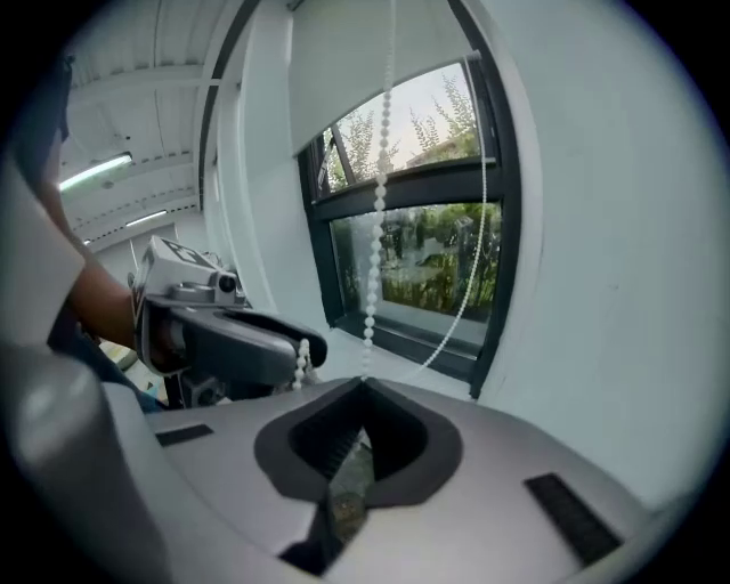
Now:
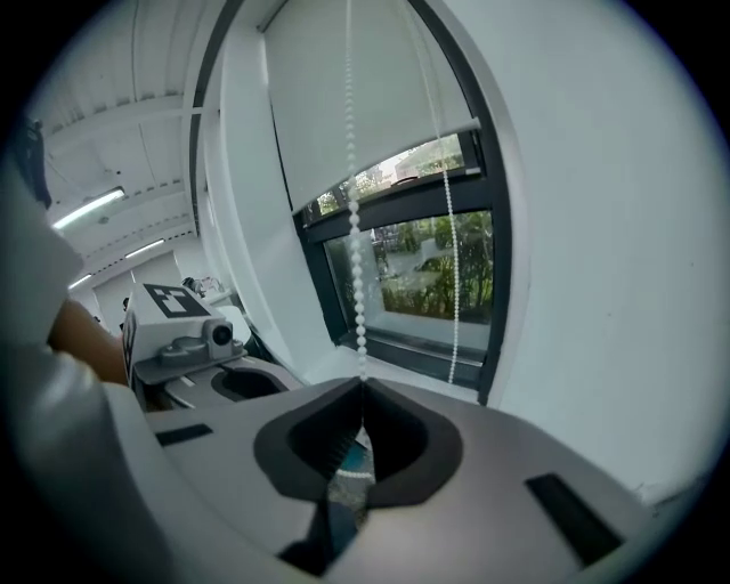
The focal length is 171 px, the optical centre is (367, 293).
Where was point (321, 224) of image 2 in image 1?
[329, 201]
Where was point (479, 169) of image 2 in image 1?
[494, 158]
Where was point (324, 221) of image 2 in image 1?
[333, 199]
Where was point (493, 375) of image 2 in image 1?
[488, 369]
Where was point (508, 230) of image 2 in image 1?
[517, 223]
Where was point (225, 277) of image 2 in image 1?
[225, 253]
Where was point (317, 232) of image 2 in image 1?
[325, 209]
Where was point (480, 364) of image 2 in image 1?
[475, 358]
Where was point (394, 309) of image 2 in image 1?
[392, 299]
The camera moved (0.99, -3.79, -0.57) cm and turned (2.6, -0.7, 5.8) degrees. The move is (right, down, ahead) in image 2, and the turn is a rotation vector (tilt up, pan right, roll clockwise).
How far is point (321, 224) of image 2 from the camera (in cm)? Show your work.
Same point in image 1: (329, 201)
Lens distortion: too large to triangulate
Depth by eye ≈ 67.0 cm
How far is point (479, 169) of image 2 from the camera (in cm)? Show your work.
Same point in image 1: (494, 158)
Lens distortion: too large to triangulate
Depth by eye ≈ 28.1 cm
